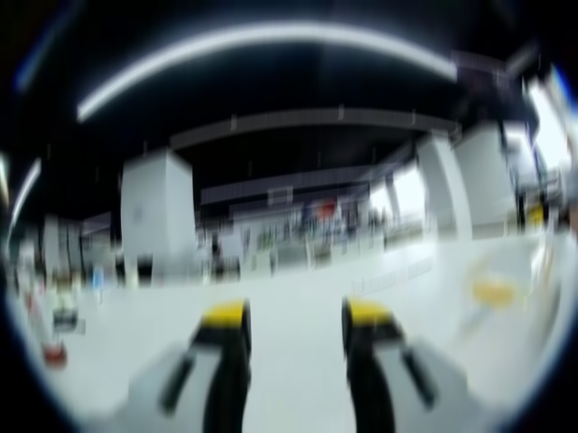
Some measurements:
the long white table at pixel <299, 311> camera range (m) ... 0.39
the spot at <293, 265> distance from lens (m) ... 2.31
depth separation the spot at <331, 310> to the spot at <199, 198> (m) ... 4.35
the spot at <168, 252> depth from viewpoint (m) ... 2.20
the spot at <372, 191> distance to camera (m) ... 5.23
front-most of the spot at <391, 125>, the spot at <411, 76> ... spot at <411, 76>
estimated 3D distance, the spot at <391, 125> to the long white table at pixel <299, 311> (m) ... 3.86
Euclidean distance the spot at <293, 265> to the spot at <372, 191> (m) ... 3.95
